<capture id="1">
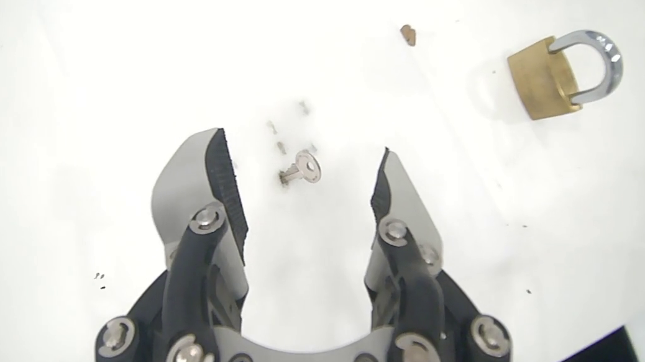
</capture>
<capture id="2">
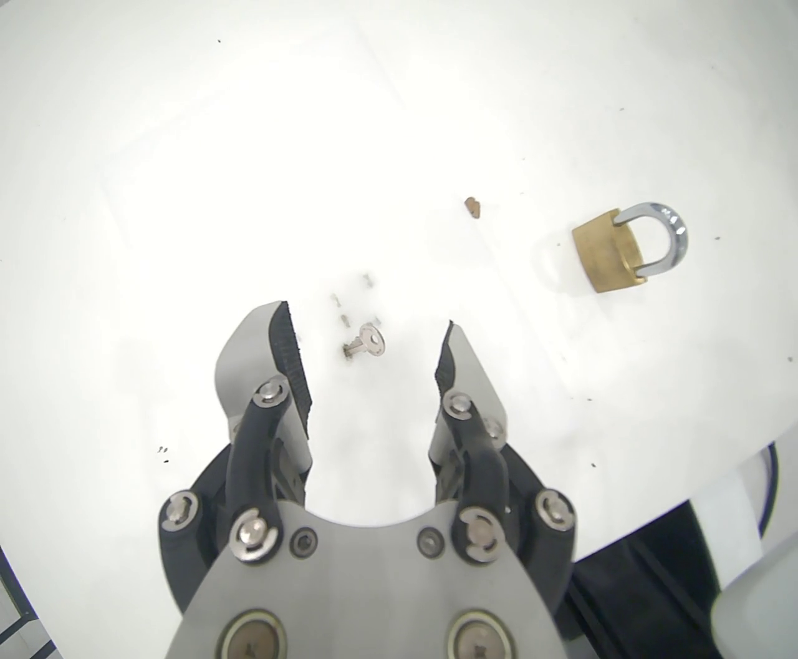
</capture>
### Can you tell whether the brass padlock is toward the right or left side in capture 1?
Right.

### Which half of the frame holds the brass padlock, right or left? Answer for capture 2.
Right.

